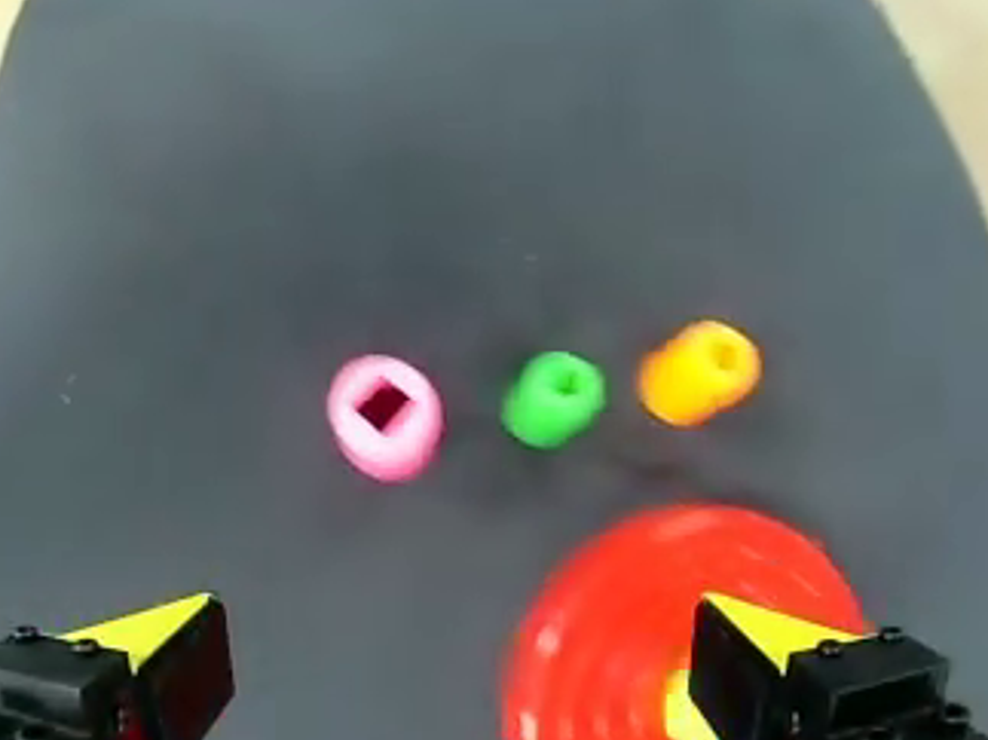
Rotating the image by a full turn, which half holds the orange cylinder seen at 698,371, left or right? Answer: right
Which would survive longer if the image were gradually cropped from the right: the orange cylinder seen at 698,371 or the pink cylinder seen at 386,417? Answer: the pink cylinder
To approach the pink cylinder seen at 386,417 from the side facing the green cylinder seen at 558,399, do I come in from the right or left, in the camera view? Answer: right
